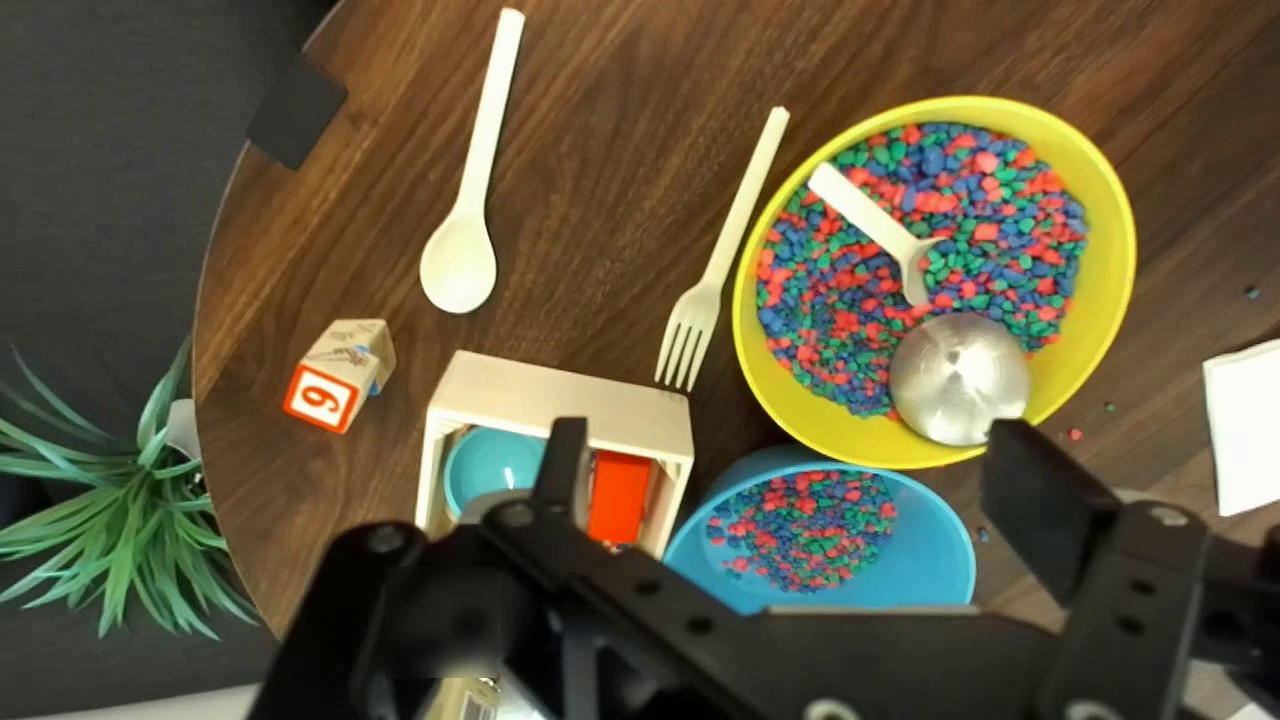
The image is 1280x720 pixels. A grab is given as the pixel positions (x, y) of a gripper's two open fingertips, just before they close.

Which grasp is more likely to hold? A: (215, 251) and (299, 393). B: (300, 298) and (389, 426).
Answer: B

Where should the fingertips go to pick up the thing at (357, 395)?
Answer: [[290, 352], [399, 383]]

